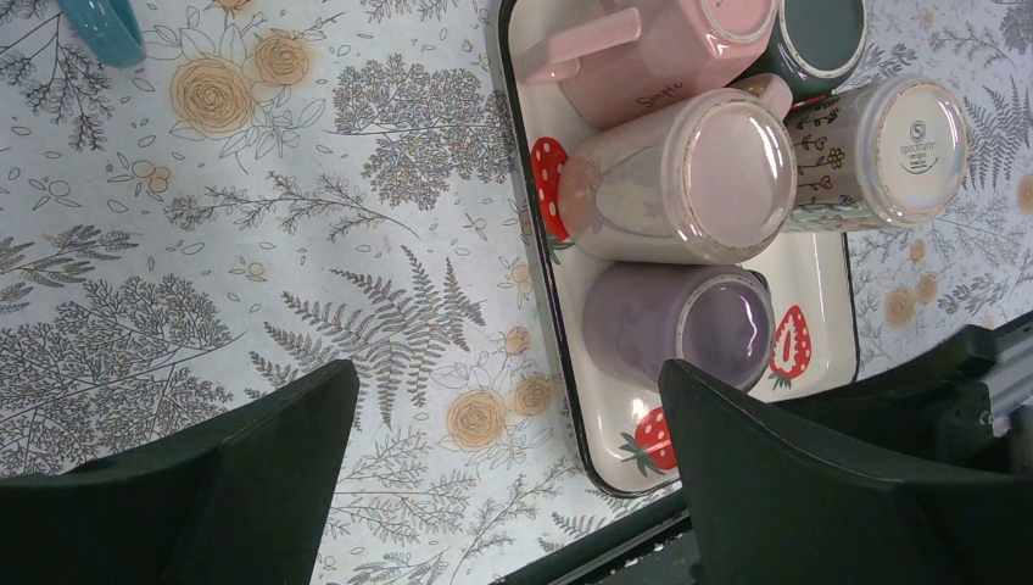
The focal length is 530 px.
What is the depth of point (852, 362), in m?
0.45
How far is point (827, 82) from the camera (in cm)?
30.3
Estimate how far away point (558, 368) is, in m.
0.36
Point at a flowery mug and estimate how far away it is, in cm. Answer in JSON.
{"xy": [889, 154], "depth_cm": 28.9}
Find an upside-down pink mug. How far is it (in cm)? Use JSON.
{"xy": [719, 177], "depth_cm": 24.9}
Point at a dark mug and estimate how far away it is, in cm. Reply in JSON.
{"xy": [815, 38], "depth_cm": 29.9}
